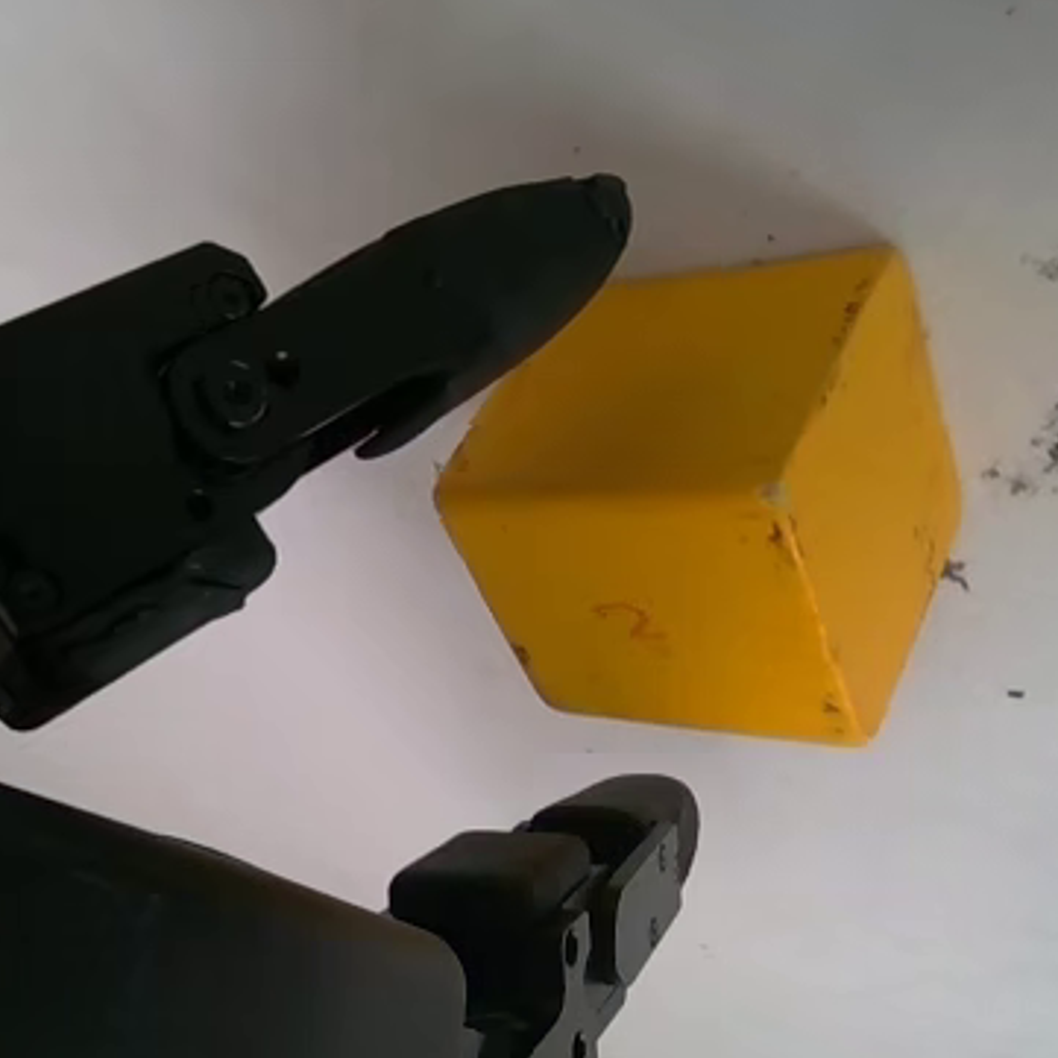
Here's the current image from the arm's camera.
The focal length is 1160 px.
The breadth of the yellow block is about 7.2 cm.
